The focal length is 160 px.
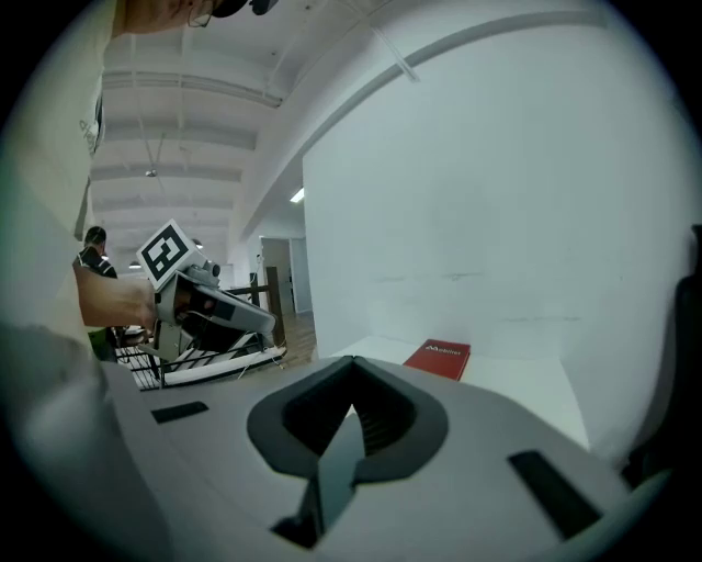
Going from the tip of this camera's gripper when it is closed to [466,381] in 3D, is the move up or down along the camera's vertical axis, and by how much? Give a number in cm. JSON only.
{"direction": "down", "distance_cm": 23.0}

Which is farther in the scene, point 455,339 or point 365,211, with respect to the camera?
point 365,211

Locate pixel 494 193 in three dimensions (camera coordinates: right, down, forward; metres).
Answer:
(0.458, -0.273, 0.396)

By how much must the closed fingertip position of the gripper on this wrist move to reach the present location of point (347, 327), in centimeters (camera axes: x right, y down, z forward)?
(-1.3, 23.2, 84.8)

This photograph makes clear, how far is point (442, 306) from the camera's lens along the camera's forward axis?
56.3cm

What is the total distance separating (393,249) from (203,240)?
5845mm

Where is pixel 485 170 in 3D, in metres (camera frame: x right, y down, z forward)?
(0.445, -0.359, 0.399)

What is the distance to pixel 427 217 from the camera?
57.4cm

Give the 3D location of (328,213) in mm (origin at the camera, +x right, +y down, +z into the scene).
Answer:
(-138, -413, 995)

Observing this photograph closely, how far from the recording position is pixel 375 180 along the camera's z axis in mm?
720

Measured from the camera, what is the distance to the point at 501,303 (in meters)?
0.415

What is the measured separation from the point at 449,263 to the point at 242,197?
3.801 m

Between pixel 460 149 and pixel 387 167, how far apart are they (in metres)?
0.320

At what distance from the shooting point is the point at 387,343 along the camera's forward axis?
2.310ft

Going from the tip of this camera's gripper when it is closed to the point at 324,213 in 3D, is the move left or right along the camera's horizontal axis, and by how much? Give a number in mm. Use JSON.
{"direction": "left", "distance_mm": 165}

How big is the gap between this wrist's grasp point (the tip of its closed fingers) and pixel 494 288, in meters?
0.568

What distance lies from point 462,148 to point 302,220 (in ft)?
15.147

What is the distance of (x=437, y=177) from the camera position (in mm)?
522

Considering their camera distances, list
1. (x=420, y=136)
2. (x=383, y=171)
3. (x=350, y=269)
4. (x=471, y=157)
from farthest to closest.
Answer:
1. (x=350, y=269)
2. (x=383, y=171)
3. (x=420, y=136)
4. (x=471, y=157)

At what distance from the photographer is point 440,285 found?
566 millimetres

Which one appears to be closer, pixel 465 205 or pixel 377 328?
pixel 465 205

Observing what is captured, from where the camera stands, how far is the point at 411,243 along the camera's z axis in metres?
0.633

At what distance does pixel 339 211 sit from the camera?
922 millimetres

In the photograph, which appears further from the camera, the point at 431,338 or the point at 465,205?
the point at 431,338

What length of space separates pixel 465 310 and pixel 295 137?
1736 mm

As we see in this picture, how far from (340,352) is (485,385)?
523mm

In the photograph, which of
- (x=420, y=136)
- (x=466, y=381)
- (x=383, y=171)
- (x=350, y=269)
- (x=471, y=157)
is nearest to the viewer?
(x=466, y=381)
